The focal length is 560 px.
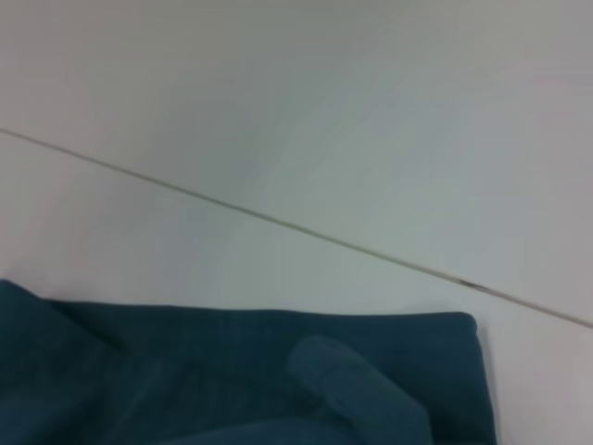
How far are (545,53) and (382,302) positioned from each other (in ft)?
0.922

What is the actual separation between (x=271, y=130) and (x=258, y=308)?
0.149 metres

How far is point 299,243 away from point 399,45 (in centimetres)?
22.4

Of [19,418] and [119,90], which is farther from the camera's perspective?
[119,90]

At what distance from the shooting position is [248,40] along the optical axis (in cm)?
47.9

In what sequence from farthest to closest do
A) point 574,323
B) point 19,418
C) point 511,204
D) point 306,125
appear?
1. point 306,125
2. point 511,204
3. point 574,323
4. point 19,418

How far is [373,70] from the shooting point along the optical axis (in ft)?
1.474

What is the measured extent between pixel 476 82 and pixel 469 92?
0.048 feet

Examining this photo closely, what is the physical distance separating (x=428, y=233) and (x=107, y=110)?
25.2 cm

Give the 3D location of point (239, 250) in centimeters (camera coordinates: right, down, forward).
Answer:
(-3.8, 1.6, 33.6)

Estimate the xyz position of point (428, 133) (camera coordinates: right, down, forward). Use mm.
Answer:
(90, -65, 401)

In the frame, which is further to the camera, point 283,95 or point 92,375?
point 283,95

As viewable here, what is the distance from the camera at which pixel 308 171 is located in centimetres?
37.8

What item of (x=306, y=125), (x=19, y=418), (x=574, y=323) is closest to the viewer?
(x=19, y=418)

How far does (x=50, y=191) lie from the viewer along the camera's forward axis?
36.8cm

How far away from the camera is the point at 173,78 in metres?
0.446

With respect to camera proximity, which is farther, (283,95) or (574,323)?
(283,95)

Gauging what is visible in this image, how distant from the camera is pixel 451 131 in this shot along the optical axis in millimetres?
403

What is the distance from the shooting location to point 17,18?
0.504m

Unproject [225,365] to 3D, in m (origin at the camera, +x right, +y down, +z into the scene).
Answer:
(-0.039, 0.072, 0.289)

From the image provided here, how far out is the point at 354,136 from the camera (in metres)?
0.400

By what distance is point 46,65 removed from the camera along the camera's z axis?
0.458 m

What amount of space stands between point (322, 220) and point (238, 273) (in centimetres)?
6.4
